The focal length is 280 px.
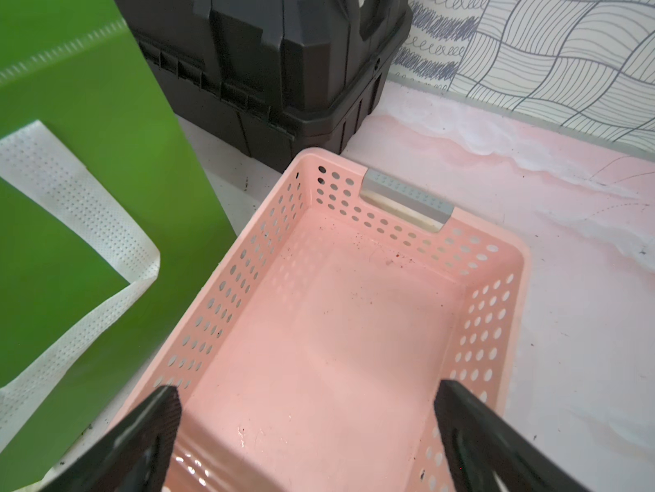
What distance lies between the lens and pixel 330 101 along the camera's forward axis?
23.8 cm

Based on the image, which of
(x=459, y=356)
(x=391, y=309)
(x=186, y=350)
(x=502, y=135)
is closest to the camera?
(x=186, y=350)

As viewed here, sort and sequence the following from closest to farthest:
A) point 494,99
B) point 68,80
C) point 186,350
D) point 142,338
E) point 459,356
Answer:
point 68,80 → point 186,350 → point 142,338 → point 459,356 → point 494,99

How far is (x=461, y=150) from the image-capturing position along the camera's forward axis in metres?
0.382

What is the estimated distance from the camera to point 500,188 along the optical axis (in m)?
0.360

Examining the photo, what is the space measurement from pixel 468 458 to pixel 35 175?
193mm

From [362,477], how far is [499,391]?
0.420 ft

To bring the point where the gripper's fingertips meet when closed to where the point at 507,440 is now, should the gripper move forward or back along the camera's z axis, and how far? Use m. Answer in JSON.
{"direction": "back", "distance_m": 0.025}

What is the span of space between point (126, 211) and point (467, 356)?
27.4 cm

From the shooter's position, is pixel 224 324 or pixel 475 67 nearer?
pixel 224 324

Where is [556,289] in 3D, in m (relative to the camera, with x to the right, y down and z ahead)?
(0.237, 0.042, 0.310)

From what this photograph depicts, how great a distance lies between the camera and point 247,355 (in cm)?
26.1

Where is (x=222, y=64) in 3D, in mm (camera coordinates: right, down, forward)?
(-95, -153, 239)

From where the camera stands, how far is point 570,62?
14.49 inches

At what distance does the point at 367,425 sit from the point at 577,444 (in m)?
0.175

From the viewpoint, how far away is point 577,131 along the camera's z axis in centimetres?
42.5

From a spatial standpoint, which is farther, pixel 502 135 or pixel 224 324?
pixel 502 135

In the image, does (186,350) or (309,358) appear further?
(309,358)

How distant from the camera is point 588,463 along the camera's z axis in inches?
9.78

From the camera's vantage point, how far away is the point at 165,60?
26.9 centimetres

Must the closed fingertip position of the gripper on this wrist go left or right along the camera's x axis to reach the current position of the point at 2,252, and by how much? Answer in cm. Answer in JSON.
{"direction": "left", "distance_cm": 14.0}

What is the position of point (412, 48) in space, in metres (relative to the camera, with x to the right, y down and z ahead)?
(0.126, -0.277, 0.420)

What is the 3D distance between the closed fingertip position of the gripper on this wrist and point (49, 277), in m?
0.148

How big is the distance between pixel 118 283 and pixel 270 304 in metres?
0.141

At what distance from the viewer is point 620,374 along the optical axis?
279 millimetres

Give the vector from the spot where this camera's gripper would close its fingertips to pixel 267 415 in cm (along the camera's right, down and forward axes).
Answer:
(-4.7, 9.1, 14.7)

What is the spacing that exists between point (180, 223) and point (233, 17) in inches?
6.02
